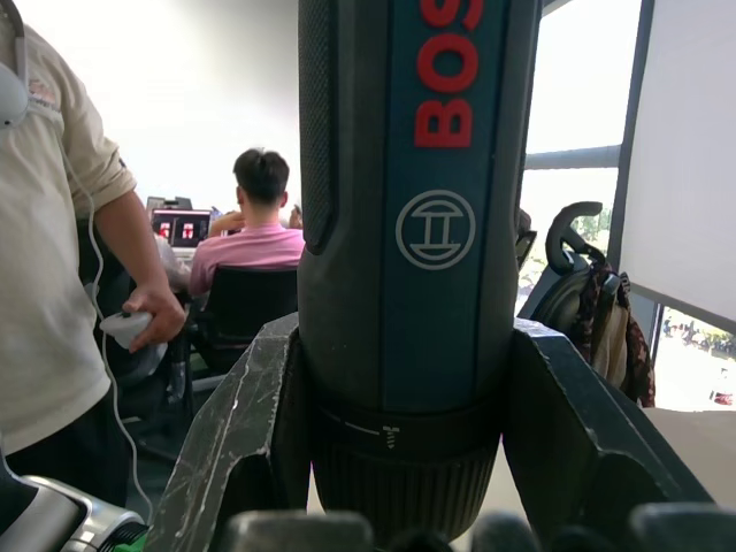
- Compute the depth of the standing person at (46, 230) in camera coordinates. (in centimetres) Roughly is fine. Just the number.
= 59
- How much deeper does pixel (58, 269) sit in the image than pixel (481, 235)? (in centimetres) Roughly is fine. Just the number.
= 55
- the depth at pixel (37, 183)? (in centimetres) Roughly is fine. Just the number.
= 58
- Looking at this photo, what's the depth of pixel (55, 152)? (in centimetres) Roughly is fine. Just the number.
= 62
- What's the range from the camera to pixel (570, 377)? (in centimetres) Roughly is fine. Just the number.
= 7
